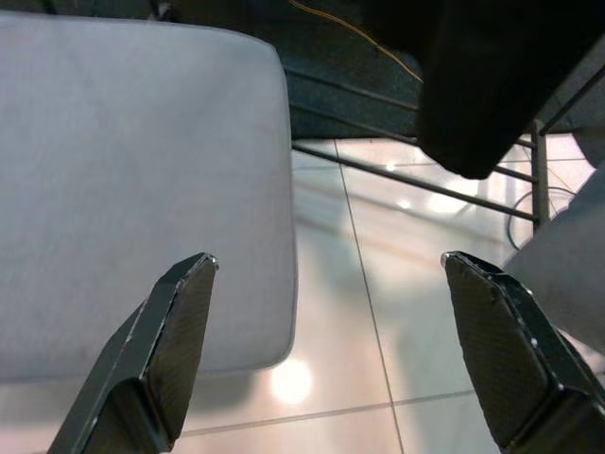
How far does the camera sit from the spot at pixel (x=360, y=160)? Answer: 102.2 centimeters, roughly.
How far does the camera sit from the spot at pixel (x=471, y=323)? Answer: 9.4 centimeters, roughly.
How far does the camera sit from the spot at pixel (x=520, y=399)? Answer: 7.3 centimeters, roughly.
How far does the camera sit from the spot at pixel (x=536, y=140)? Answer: 107.2 centimeters, roughly.
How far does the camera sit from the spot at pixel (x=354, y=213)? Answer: 94.0 centimeters, roughly.
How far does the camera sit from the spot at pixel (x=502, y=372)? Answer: 7.9 centimeters, roughly.
